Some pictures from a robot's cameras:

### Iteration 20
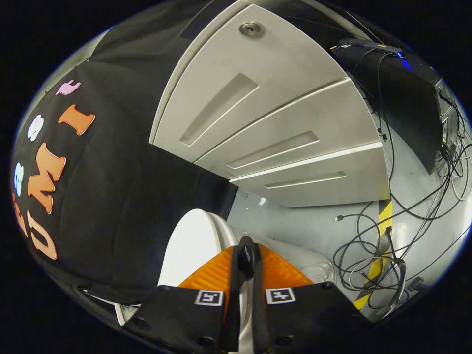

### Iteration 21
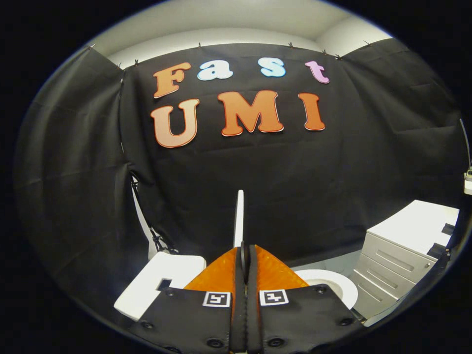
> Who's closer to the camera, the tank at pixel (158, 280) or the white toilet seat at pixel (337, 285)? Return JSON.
{"estimate": "tank"}
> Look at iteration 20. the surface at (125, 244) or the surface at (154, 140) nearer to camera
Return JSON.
{"estimate": "surface at (154, 140)"}
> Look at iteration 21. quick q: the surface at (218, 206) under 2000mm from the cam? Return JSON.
{"estimate": true}
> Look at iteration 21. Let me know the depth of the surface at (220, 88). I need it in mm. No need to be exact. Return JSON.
{"estimate_mm": 968}
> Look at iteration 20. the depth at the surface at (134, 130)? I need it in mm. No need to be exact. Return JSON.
{"estimate_mm": 738}
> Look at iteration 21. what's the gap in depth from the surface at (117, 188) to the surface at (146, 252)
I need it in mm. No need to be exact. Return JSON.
{"estimate_mm": 158}
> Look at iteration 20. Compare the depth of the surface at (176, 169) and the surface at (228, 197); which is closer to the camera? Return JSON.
{"estimate": "surface at (176, 169)"}
